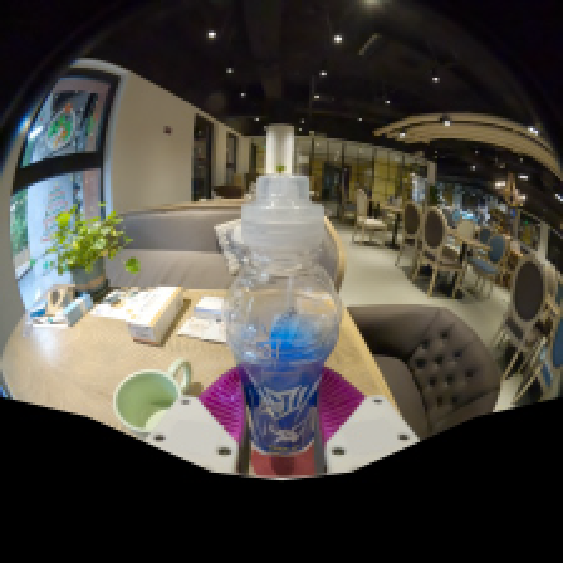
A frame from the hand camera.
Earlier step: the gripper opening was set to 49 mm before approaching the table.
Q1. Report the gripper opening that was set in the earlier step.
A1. 49 mm

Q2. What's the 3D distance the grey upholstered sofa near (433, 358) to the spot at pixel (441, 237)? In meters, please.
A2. 1.80 m

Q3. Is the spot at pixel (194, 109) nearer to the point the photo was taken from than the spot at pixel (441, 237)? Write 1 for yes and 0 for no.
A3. 0

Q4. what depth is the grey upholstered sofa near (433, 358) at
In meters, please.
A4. 0.59 m

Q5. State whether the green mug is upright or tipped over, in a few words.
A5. It is upright.

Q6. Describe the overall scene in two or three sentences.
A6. A gripper is at a wooden table in a café-like room, with a clear plastic bottle with a blue label right in front of it. A green mug, a potted plant and some boxes are on the table, with a grey sofa behind it. More chairs and tables fill the room to the right, under a dark ceiling with small lights.

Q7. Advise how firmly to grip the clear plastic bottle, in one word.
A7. Gently

